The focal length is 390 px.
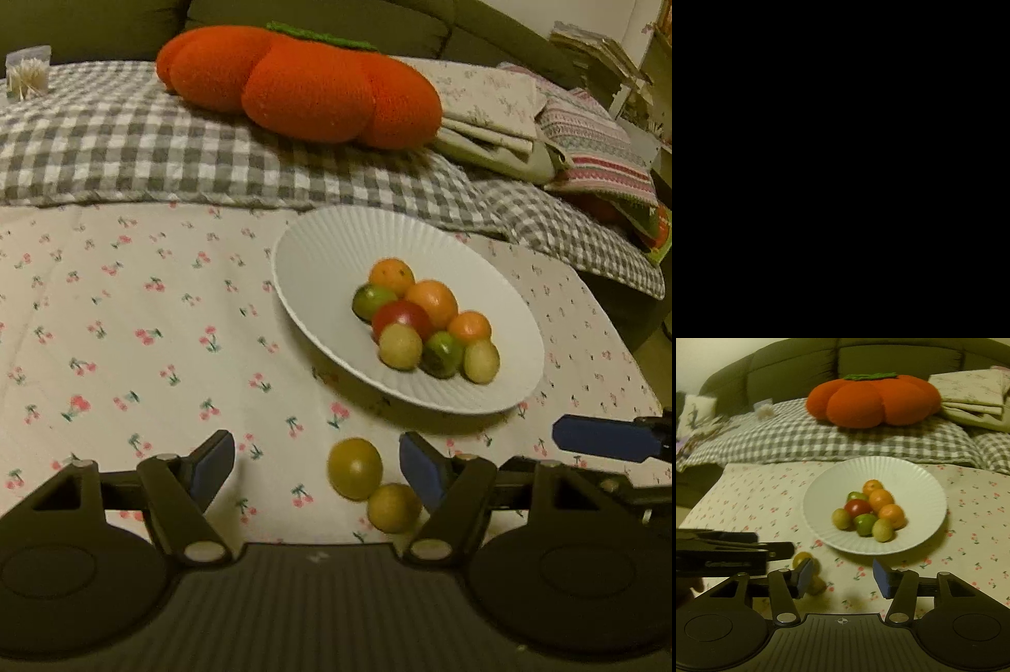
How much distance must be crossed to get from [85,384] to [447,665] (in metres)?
0.22

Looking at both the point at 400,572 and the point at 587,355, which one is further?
the point at 587,355

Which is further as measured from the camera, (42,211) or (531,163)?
(531,163)

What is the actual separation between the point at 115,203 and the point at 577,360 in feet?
1.56

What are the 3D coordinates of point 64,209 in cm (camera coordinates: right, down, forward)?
(-24.6, -11.9, 27.4)

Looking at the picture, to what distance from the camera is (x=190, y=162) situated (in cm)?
31.3

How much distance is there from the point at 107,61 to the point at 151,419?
0.75m

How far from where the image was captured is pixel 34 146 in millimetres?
251

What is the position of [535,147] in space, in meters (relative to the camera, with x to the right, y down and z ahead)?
(0.341, -0.320, 0.533)

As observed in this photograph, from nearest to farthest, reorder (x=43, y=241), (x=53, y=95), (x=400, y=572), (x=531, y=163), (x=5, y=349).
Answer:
1. (x=400, y=572)
2. (x=5, y=349)
3. (x=43, y=241)
4. (x=53, y=95)
5. (x=531, y=163)

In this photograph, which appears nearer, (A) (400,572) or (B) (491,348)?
(A) (400,572)

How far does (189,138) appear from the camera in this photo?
0.32m

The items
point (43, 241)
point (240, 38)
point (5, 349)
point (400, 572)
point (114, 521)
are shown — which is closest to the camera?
point (400, 572)

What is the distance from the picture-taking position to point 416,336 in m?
0.22

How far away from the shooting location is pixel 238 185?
0.33m

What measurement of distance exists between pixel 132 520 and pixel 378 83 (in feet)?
1.38

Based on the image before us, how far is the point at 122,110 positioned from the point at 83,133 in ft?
0.17

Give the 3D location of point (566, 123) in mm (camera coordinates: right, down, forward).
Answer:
(440, -402, 551)

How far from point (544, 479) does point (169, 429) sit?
0.17 meters

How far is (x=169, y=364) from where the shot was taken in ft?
0.69

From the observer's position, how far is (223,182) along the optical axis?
0.32 metres

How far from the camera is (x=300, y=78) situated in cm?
29.8

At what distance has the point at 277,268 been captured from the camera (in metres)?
0.23
